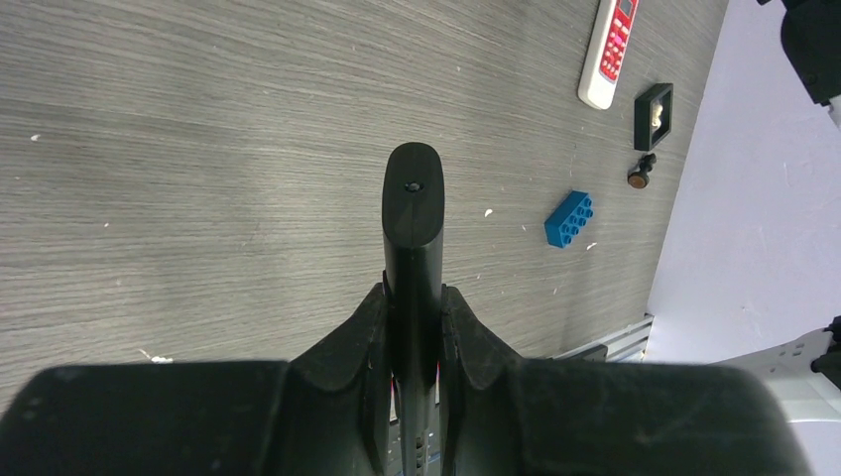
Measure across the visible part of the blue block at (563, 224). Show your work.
True size ≈ 6.9 cm
Endpoints: (549, 242), (588, 195)
Apparent size = sqrt((588 - 549)^2 + (242 - 195)^2) = 61 px
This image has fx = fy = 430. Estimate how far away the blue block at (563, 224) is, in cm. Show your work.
Depth = focal length * true size / apparent size = 430 * 6.9 / 61 = 48.6 cm
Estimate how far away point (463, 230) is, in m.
0.383
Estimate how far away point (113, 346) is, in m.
0.220
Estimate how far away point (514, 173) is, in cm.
41.1
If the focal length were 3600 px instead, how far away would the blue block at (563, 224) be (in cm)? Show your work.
Depth = focal length * true size / apparent size = 3600 * 6.9 / 61 = 407.2 cm
